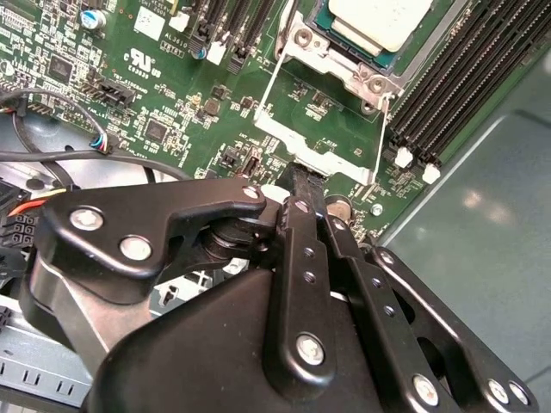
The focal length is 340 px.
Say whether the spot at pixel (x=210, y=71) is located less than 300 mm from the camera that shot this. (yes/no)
Yes.

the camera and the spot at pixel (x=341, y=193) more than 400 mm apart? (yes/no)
No.

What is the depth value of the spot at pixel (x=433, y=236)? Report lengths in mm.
197 mm.

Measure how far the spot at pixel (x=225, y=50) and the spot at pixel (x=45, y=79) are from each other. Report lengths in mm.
106 mm.

